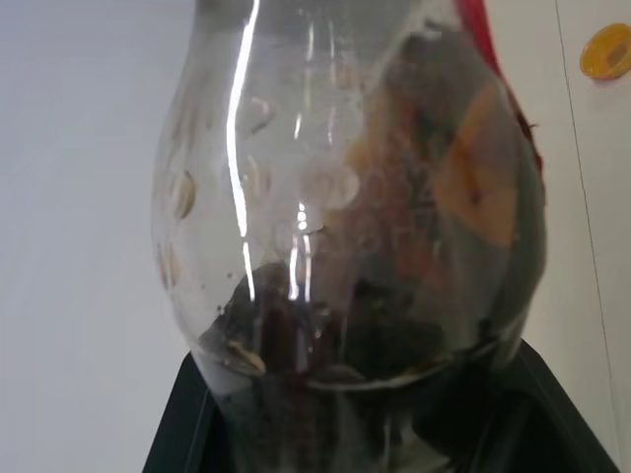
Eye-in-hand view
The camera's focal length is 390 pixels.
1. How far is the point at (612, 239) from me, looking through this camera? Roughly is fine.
22 cm
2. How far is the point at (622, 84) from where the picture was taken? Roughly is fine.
24 cm
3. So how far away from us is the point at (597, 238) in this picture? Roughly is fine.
23 cm
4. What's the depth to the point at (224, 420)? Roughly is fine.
6 cm
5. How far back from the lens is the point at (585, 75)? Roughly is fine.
27 cm
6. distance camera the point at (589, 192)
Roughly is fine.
24 cm
